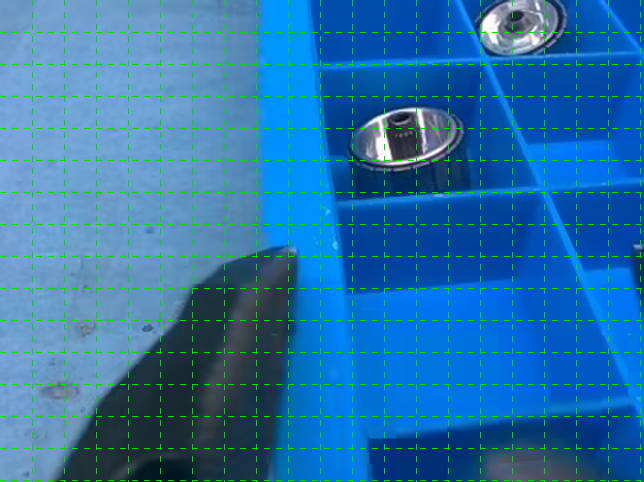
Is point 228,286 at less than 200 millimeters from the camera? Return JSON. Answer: {"value": true}
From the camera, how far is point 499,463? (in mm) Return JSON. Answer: {"value_mm": 111}
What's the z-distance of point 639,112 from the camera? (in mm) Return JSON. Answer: {"value_mm": 191}
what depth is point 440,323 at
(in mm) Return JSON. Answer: {"value_mm": 166}
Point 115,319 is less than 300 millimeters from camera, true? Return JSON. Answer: {"value": true}
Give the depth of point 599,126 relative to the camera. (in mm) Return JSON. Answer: {"value_mm": 206}
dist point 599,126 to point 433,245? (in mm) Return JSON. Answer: {"value_mm": 87}
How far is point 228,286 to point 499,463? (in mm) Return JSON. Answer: {"value_mm": 60}
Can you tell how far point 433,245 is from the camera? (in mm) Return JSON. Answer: {"value_mm": 164}
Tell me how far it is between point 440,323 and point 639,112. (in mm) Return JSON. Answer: {"value_mm": 97}
